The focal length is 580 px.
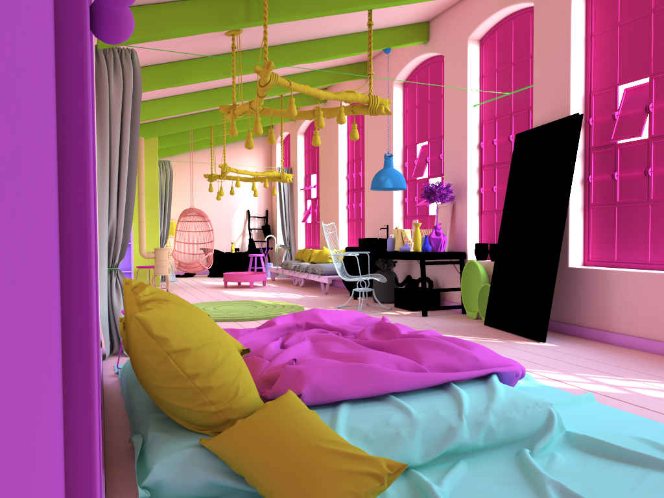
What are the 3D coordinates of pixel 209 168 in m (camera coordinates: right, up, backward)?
(-3.27, 2.32, -15.39)

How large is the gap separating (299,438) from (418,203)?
23.9ft

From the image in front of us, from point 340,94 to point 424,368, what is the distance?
349 centimetres

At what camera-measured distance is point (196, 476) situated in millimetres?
2200

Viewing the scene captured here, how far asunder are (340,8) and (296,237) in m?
8.79

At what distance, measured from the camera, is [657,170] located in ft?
17.1

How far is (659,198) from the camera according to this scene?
17.0ft

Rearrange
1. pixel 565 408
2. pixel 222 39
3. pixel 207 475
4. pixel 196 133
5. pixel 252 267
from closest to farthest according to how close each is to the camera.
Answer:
pixel 207 475, pixel 565 408, pixel 222 39, pixel 196 133, pixel 252 267

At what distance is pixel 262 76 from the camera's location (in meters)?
5.03

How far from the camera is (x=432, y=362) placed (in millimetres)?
3112

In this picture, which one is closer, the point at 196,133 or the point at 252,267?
the point at 196,133

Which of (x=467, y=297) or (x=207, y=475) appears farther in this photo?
(x=467, y=297)

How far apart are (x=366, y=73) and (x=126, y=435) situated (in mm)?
8450

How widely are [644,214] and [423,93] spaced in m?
4.43

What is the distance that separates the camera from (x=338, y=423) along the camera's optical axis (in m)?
2.52

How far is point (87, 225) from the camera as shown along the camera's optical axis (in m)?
0.43

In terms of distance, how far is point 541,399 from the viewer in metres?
2.94

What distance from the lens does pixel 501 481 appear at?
7.97ft

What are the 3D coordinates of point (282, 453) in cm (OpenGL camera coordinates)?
(-18, -72, -210)

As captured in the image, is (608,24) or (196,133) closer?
(608,24)

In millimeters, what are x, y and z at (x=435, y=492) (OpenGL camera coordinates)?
(391, -895, -2174)

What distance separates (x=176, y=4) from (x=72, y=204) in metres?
5.25

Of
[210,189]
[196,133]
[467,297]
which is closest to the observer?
[467,297]
